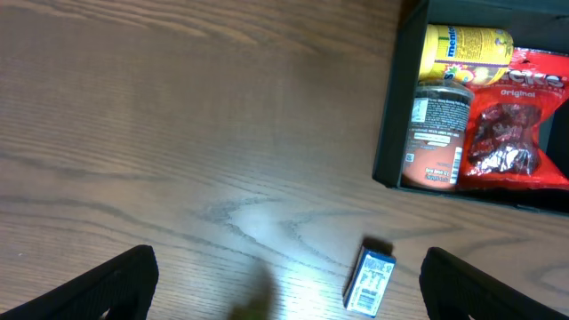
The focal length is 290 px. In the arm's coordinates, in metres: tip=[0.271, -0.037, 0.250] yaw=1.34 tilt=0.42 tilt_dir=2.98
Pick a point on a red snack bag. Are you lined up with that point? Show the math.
Red snack bag: pixel (504, 163)
Where the gripper would land: (291, 178)
Error right in the picture ≈ 0.221 m
Error up in the picture ≈ 0.025 m
Picture right, in the arm's axes = (cos(yaw), sin(yaw)) = (cos(1.34), sin(1.34)) = (0.229, 0.973)
Picture up, in the arm's axes = (-sin(yaw), cos(yaw)) = (-0.973, 0.229)
Move = error right · picture right + error up · picture up = 0.221 · (0.229, 0.973) + 0.025 · (-0.973, 0.229) = (0.026, 0.221) m
Goal = tip + move = (0.271, -0.037) + (0.026, 0.221) = (0.297, 0.184) m
Length of the move = √(0.026² + 0.221²) = 0.223 m
Lined up (within 0.02 m)? 0.223 ≥ 0.02, so no
